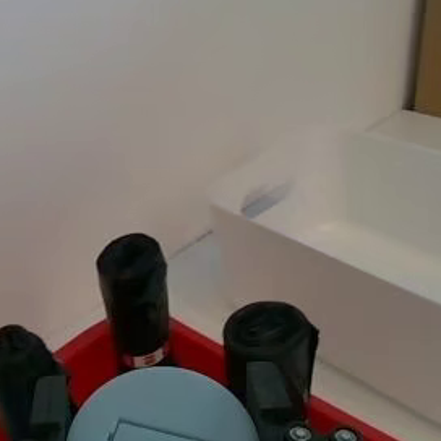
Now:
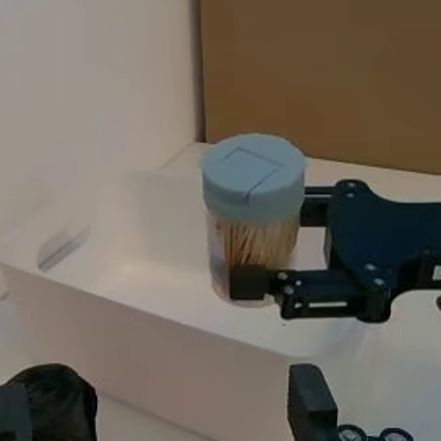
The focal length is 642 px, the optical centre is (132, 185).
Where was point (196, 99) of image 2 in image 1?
[411, 63]
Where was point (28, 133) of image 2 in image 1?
[242, 83]
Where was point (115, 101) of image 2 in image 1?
[329, 58]
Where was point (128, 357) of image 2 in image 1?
[332, 312]
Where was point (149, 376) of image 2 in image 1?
[351, 335]
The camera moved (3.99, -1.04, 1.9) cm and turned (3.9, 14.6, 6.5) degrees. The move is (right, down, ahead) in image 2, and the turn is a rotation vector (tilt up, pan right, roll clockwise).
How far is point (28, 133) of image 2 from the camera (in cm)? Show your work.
Match in image 1: (242, 83)
Lens distortion: small
With the camera's turn undone = (242, 83) rotated by (-3.9, -14.6, -6.5) degrees = (68, 126)
Disparity in x = 68 - 28 = 40 px
Pixels from centre = 68 - 132 = -64 px
Depth = (focal length × move right - pixels from centre × move ahead) / disparity = (642 × 3.99 - (-64) × 1.9) / 40 = (2561.58 - (-121.6)) / 40 = 2683.18 / 40 = 67.1 cm
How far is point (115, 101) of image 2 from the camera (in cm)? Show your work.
Match in image 1: (329, 58)
Lens distortion: small
With the camera's turn undone = (329, 58) rotated by (-3.9, -14.6, -6.5) degrees = (146, 96)
Disparity in x = 146 - 115 = 31 px
Pixels from centre = 146 - 132 = 14 px
Depth = (focal length × move right - pixels from centre × move ahead) / disparity = (642 × 3.99 - 14 × 1.9) / 31 = (2561.58 - 26.6) / 31 = 2534.98 / 31 = 81.8 cm
